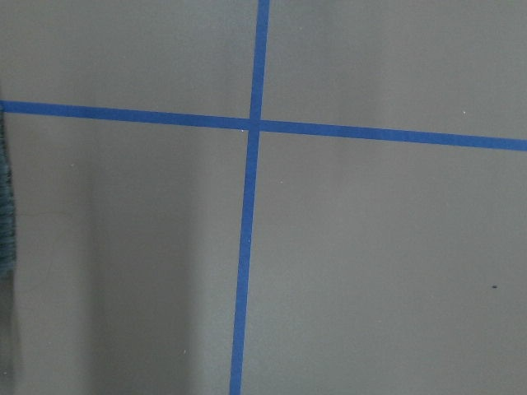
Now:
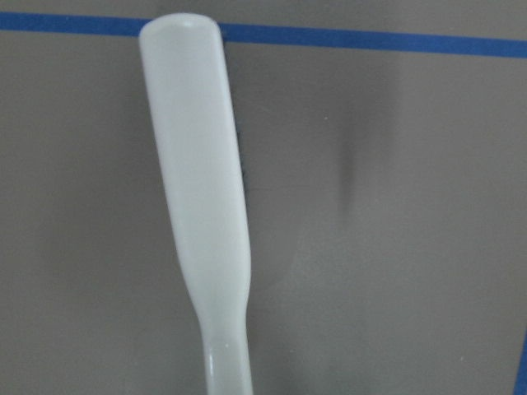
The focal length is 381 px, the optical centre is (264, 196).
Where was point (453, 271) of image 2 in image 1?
[167, 277]
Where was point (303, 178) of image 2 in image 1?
[50, 205]
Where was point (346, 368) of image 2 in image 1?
[90, 356]
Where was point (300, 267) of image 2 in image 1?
[50, 272]
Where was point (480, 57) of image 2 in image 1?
[170, 124]
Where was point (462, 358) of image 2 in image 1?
[182, 349]
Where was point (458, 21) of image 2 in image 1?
[152, 101]
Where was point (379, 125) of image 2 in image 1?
[103, 169]
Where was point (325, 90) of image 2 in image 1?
[63, 144]
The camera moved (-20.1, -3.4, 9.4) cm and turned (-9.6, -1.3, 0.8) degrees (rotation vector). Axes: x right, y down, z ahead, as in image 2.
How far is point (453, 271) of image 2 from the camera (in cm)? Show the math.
Same point in image 1: (167, 277)
Lens distortion: small
With the camera's turn undone = (167, 277) rotated by (9.6, 1.3, -0.8) degrees = (179, 213)
Shift in x = 179 - 453 = -274 px
Pixels from centre = 179 - 264 = -85 px
Depth = (focal length × move right - pixels from centre × move ahead) / shift = (381 × (-20.1) - (-85) × 9.4) / (-274) = (-7658.1 - (-799)) / (-274) = -6859.1 / (-274) = 25.0 cm
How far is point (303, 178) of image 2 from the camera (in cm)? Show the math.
Same point in image 1: (50, 205)
Lens distortion: small
With the camera's turn undone = (50, 205) rotated by (9.6, 1.3, -0.8) degrees = (59, 144)
Shift in x = 59 - 303 = -244 px
Pixels from centre = 59 - 264 = -205 px
Depth = (focal length × move right - pixels from centre × move ahead) / shift = (381 × (-20.1) - (-205) × 9.4) / (-244) = (-7658.1 - (-1927)) / (-244) = -5731.1 / (-244) = 23.5 cm
